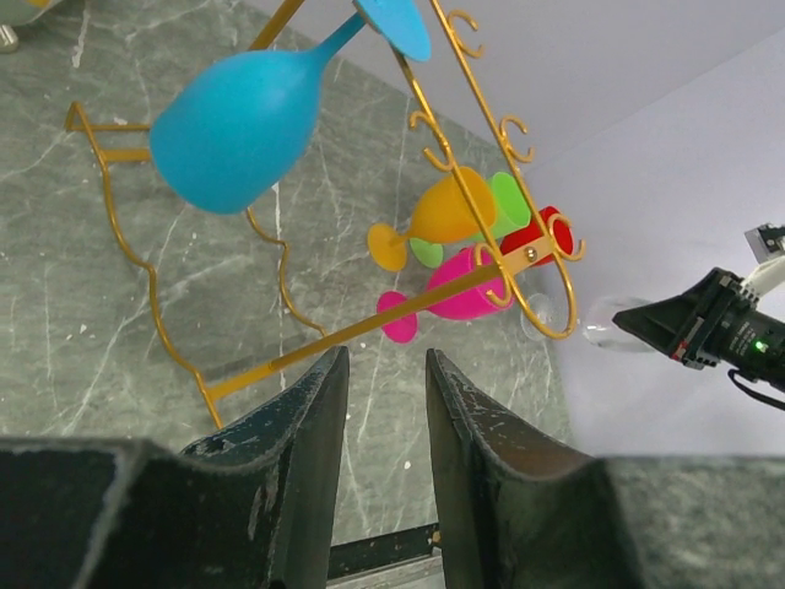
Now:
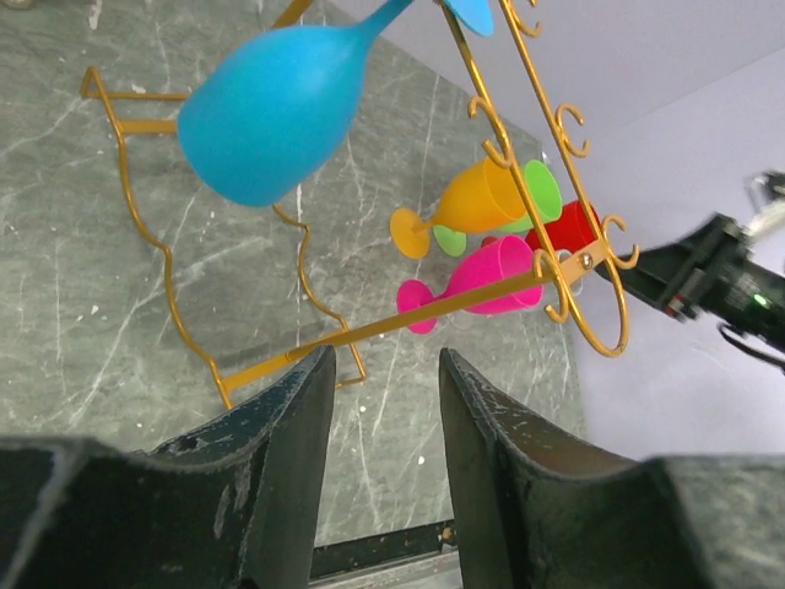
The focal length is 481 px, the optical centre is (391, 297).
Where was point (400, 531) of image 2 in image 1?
[390, 535]
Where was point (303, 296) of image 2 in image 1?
[285, 310]
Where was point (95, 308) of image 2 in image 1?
[83, 327]
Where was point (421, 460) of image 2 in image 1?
[407, 465]
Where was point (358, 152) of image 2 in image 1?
[334, 172]
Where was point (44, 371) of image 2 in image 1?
[36, 388]
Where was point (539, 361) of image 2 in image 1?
[520, 366]
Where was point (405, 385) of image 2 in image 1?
[388, 393]
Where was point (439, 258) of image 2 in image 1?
[417, 270]
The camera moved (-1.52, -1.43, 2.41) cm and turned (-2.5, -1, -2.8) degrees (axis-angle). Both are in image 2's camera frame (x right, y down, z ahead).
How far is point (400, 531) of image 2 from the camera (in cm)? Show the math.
Same point in image 1: (390, 535)
Lens distortion: small
With the camera's turn undone = (390, 535) rotated by (2.5, 1, 2.8) degrees = (387, 509)
Shift in y = 509 - 531 = -22 px
Pixels from centre = 509 - 297 = 212 px
Depth = (focal length · move down - pixels from centre · move ahead) / shift = (481 · (-1.43) - 212 · 2.41) / (-22) = (-687.83 - 510.92) / (-22) = -1198.75 / (-22) = 54.5 cm
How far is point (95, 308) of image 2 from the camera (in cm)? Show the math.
Same point in image 1: (83, 327)
Lens distortion: small
With the camera's turn undone = (83, 327) rotated by (2.5, 1, 2.8) degrees = (94, 291)
Shift in y = 291 - 308 = -17 px
Pixels from centre = 291 - 297 = -6 px
Depth = (focal length · move down - pixels from centre · move ahead) / shift = (481 · (-1.43) - (-6) · 2.41) / (-17) = (-687.83 - (-14.46)) / (-17) = -673.37 / (-17) = 39.6 cm
